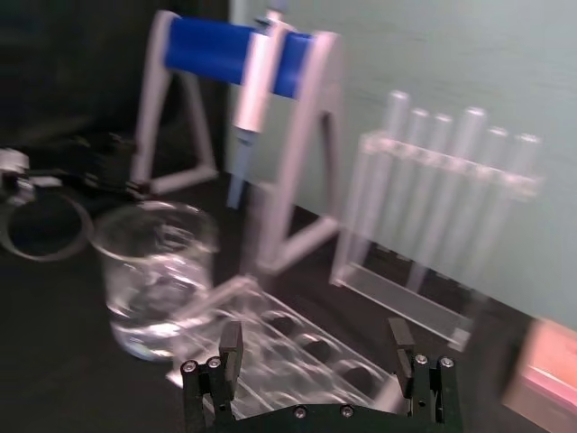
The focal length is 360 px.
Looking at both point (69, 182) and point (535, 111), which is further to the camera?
point (535, 111)

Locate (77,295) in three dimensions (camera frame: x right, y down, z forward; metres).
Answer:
(-0.229, 0.086, 0.385)

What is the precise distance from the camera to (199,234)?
33.9 centimetres

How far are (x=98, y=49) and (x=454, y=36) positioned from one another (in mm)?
723

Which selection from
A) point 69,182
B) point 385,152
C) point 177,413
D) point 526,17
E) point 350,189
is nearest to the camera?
point 177,413

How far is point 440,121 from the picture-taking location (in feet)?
1.061

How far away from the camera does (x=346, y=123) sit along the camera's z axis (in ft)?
2.802

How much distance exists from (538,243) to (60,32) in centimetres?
102.4

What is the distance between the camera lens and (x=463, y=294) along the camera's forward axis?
1.482 feet

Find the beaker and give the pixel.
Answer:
(158, 271)

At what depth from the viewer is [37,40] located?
681mm

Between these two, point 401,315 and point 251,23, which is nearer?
point 401,315

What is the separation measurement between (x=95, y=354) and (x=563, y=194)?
0.753 m

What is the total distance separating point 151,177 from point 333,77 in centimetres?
42.7

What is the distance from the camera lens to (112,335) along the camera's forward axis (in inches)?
13.58

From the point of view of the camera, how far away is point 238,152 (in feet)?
3.741

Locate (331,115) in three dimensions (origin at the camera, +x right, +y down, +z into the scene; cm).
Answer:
(5.2, -12.2, 42.3)

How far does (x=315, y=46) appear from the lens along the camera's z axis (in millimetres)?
372
